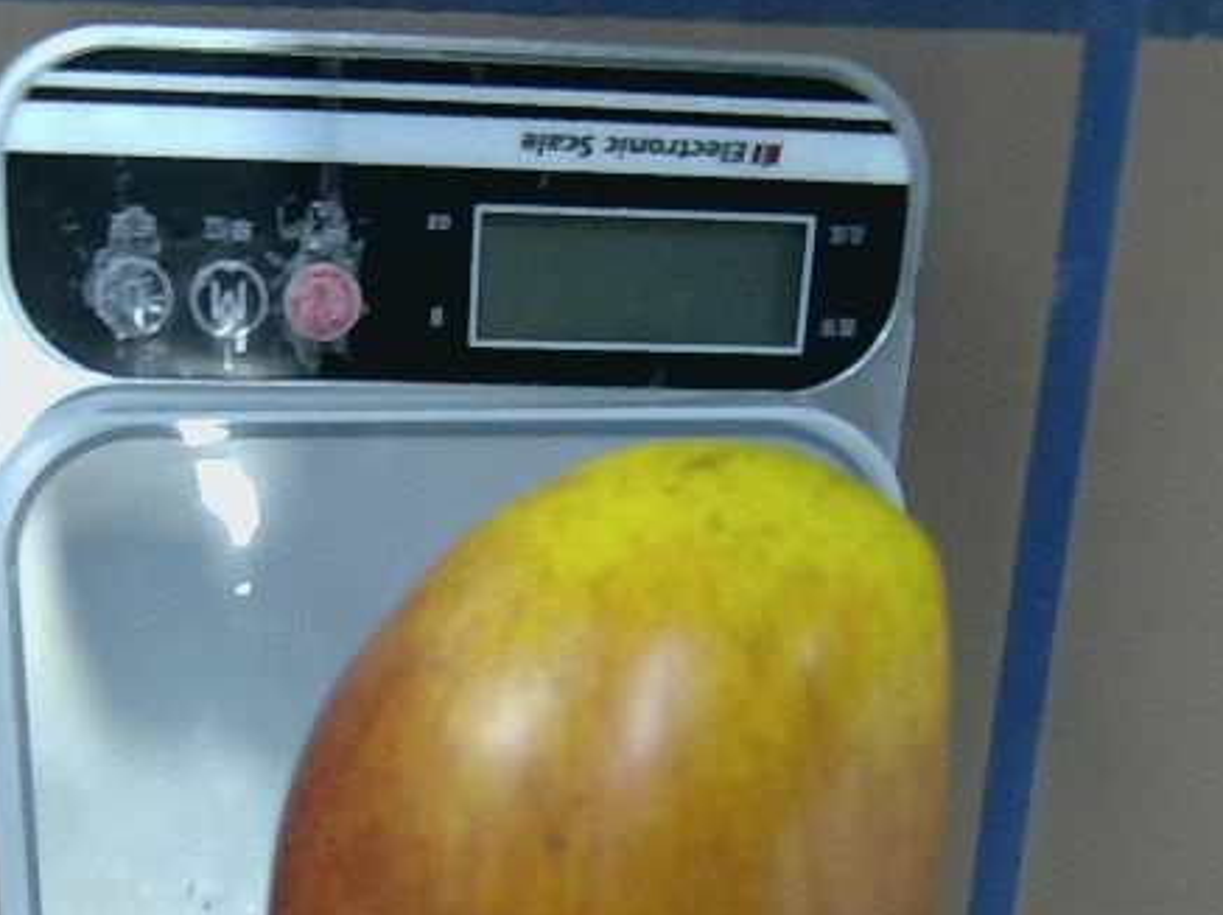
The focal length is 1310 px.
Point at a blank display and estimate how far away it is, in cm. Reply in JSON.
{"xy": [647, 284], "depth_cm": 22.7}
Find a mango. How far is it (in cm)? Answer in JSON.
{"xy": [625, 863], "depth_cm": 10.3}
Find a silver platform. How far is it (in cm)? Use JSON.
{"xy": [118, 779], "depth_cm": 24.4}
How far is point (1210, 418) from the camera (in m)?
0.250
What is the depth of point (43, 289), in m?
0.218
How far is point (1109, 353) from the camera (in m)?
0.245
